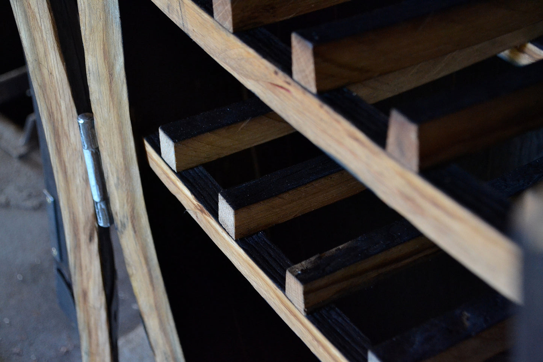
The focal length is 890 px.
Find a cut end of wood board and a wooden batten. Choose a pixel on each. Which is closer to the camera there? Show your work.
Cut end of wood board: pixel (403, 140), depth ≈ 68.6 cm
Wooden batten: pixel (355, 265), depth ≈ 91.1 cm
Depths: 68.6 < 91.1
Closer to the camera: cut end of wood board
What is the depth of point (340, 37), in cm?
74.0
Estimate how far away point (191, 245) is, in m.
1.240
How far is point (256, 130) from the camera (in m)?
1.047
